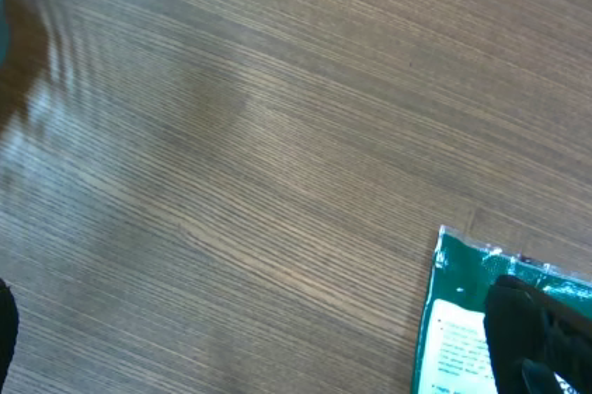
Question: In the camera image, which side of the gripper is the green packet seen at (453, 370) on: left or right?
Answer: right

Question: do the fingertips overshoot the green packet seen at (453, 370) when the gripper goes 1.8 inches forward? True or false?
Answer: false

